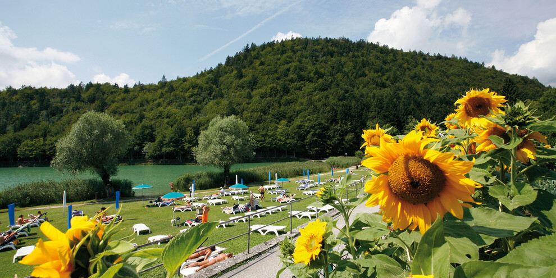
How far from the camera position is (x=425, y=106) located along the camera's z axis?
73.6m

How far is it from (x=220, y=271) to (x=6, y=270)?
7.25 m

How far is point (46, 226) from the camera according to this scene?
55cm

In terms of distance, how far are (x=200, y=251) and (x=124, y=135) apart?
22.9m

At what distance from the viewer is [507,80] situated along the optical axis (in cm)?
4003

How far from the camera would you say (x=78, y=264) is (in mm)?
567

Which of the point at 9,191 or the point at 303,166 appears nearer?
the point at 9,191

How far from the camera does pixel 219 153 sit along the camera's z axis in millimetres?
28781

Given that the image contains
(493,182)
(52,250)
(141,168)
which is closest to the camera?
(52,250)

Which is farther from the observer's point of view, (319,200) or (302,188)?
(302,188)

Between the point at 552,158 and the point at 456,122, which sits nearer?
the point at 552,158

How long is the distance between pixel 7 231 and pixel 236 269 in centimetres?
1307

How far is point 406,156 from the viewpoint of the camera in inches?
36.0

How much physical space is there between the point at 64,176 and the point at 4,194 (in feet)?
91.2

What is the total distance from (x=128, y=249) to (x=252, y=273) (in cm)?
554

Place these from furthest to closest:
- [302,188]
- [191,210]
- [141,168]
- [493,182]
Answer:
[141,168] > [302,188] > [191,210] > [493,182]

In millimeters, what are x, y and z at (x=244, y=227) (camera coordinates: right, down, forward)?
(-1526, 3984, 11945)

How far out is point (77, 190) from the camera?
22344 mm

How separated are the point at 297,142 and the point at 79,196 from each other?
5996cm

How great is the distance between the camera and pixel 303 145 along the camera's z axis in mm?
78500

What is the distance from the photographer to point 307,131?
258ft

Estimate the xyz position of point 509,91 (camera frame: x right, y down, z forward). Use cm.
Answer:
(3410, -696, 3925)

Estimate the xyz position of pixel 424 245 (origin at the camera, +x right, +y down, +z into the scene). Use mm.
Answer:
(285, 206, 517)
